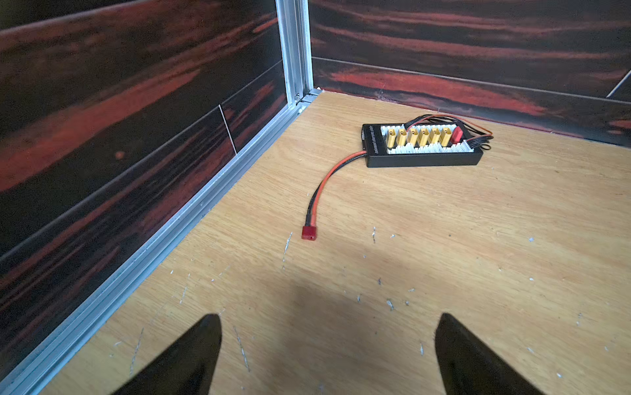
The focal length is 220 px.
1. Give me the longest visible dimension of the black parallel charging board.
13.1 cm.
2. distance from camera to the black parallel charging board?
28.1 cm.
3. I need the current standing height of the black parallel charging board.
2.5 cm.
